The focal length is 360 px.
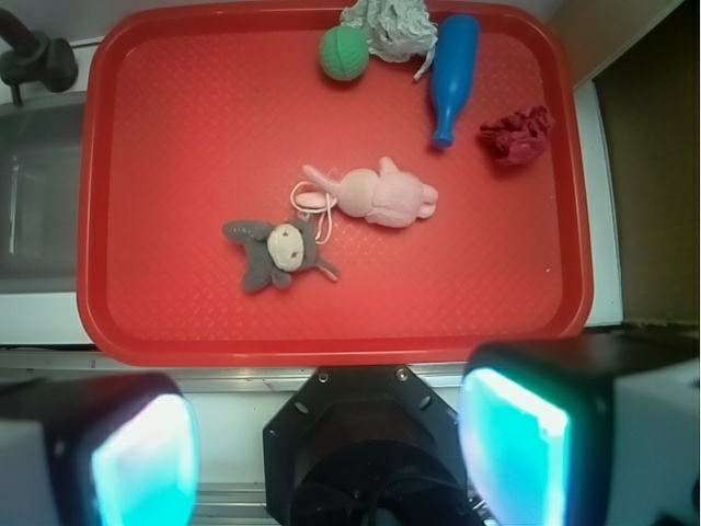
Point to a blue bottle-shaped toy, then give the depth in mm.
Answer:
[451, 76], 281 mm

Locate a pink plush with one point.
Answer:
(383, 194)

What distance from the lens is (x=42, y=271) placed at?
0.286 meters

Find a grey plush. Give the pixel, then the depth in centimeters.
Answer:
[276, 251], 26.9 centimeters

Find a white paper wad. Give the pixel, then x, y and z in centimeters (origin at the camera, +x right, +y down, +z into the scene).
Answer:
[390, 25], at (4.6, -19.2, 27.7)

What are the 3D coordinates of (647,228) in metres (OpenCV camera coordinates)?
(0.258, -0.033, 0.275)

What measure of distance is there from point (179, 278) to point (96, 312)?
0.225 feet

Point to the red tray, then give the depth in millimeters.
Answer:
[176, 122], 296 millimeters

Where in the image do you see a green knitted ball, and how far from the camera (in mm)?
(344, 53), 274 mm

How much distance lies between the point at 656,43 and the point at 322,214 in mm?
297

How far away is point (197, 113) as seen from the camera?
0.976 ft

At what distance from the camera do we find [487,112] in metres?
0.306

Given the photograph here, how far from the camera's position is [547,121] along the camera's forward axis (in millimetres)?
263

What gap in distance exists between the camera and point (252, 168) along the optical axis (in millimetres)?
295

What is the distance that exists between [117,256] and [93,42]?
0.202 metres

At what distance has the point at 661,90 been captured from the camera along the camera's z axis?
248 millimetres

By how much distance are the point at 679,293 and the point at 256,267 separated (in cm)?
32.2

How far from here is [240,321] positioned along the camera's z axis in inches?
11.26

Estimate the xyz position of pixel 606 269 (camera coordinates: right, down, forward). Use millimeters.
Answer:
(241, 1, 304)

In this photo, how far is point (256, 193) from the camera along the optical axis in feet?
0.965
